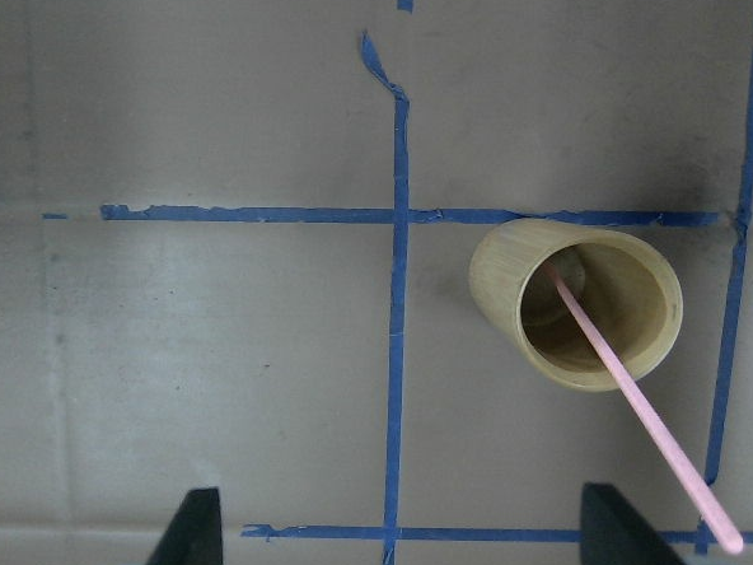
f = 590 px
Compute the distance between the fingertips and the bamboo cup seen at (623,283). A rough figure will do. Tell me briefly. 241 mm away.
